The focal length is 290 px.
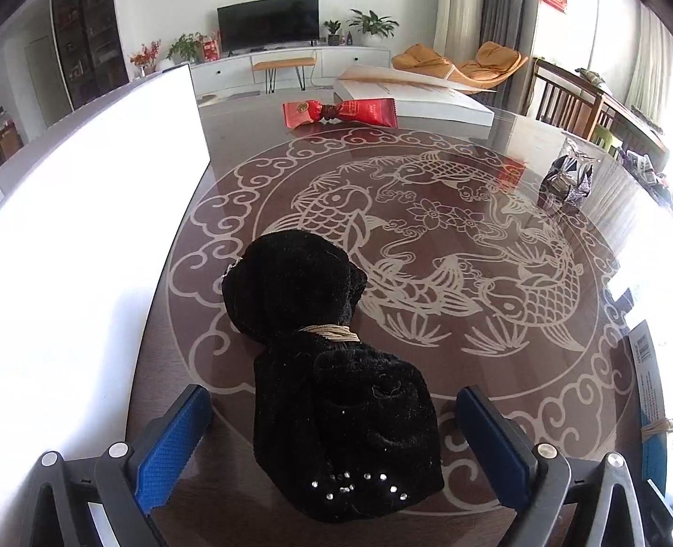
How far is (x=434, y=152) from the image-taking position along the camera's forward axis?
0.835 feet

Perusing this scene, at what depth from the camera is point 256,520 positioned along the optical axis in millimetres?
75

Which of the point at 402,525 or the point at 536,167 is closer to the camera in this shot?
the point at 402,525

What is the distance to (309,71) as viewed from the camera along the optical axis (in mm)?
2130

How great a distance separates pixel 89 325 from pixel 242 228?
11.1 centimetres

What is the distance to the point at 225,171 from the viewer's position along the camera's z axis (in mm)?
227

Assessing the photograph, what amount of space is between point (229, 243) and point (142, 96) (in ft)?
0.359

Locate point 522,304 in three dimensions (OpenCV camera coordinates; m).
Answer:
(0.106, 0.015, 0.141)

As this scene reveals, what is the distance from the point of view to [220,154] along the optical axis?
251 millimetres

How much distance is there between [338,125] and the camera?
29.1cm

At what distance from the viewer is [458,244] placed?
0.169 meters

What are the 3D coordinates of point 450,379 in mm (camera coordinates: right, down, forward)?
(50, 45, 114)

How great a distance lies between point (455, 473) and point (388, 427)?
2.07 inches

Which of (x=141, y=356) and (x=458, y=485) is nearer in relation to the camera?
(x=458, y=485)

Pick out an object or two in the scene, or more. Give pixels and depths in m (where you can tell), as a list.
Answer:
- red wrapped packet [339,113]: 0.280 m
- flat white box [415,96]: 0.321 m
- white board [79,261]
- round table [433,205]: 0.195 m

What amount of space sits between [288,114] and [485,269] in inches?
9.80

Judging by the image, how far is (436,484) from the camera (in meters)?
0.063
